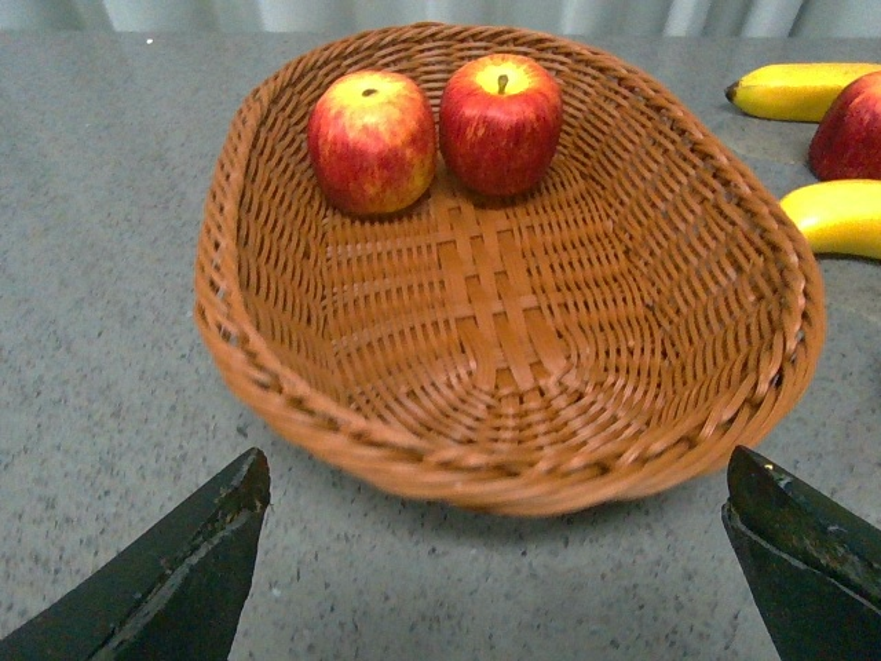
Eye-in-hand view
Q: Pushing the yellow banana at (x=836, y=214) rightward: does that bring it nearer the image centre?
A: no
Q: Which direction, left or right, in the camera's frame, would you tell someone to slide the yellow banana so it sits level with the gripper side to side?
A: left
